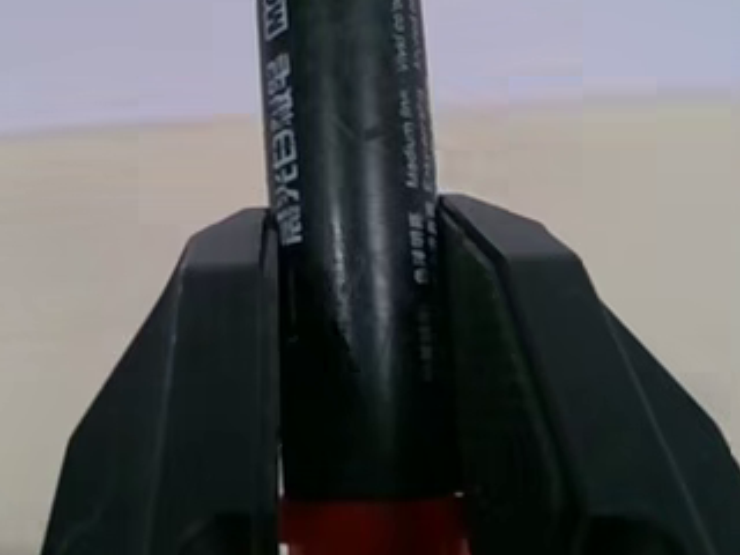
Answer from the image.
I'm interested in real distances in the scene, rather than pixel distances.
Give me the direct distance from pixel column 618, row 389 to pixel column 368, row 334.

2.6 cm

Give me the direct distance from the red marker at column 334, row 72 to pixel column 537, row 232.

2.5 cm

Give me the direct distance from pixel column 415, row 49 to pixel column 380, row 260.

2.3 cm

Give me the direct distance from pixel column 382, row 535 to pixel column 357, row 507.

0.3 cm

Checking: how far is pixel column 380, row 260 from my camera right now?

8.8 cm

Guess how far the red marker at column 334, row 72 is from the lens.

9.0 cm

